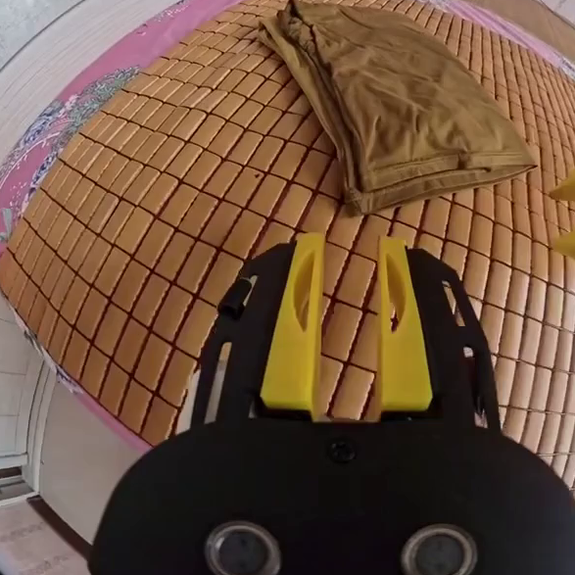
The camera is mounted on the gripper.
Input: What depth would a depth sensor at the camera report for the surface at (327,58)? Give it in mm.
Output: 246 mm
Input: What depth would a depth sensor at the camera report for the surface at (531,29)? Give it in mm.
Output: 341 mm
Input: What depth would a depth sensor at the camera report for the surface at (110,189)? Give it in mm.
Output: 249 mm
